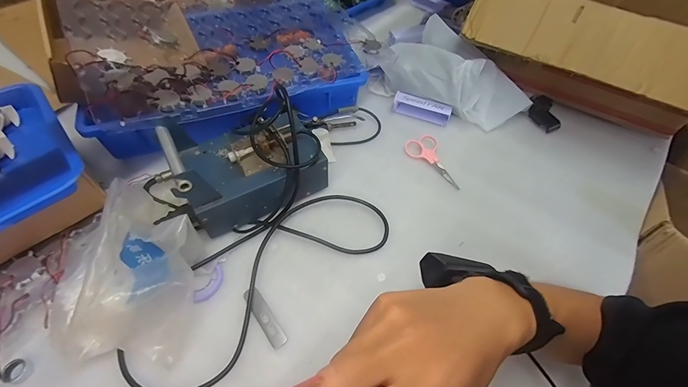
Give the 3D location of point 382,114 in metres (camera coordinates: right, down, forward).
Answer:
(0.070, -0.140, 0.590)

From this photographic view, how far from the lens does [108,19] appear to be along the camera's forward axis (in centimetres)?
50.1

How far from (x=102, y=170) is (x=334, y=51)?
0.404 meters

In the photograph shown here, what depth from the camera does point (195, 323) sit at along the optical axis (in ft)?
1.258

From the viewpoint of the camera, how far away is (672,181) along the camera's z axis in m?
0.622

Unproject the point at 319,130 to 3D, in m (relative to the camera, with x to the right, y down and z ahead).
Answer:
(-0.040, -0.102, 0.539)

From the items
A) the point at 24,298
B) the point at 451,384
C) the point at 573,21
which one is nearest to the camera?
the point at 451,384

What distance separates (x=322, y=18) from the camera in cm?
61.6

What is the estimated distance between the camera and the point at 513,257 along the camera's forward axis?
458 millimetres

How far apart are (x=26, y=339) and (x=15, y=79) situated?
522mm

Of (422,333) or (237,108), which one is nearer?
(422,333)

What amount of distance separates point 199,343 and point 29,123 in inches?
14.64

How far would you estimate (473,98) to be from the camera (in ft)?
1.853

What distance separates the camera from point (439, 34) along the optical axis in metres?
0.613

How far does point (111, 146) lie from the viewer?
497mm

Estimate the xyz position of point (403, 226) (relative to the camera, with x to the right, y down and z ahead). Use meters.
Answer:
(0.083, 0.046, 0.465)

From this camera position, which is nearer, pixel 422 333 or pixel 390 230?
pixel 422 333

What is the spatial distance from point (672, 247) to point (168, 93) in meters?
0.697

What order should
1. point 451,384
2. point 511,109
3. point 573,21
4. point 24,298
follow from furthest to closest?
1. point 511,109
2. point 573,21
3. point 24,298
4. point 451,384

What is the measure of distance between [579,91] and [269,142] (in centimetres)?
55.5

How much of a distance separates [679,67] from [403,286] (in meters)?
0.453

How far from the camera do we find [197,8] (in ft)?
1.946

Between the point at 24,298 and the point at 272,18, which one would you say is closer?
the point at 24,298
